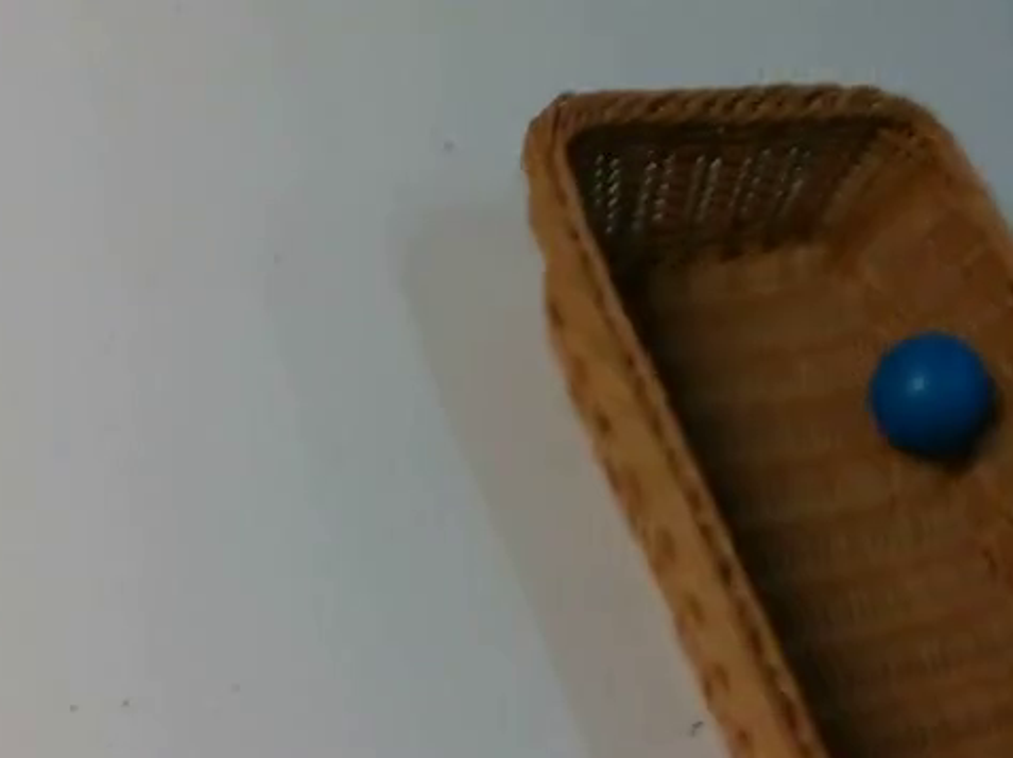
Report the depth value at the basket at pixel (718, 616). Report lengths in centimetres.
40.5 centimetres, roughly.
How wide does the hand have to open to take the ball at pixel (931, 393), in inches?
Around 1.8 inches, I'd say.
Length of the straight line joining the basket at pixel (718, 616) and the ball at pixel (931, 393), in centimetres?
approx 14.8 centimetres
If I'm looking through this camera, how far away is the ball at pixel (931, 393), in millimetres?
Somewhere near 491 millimetres.
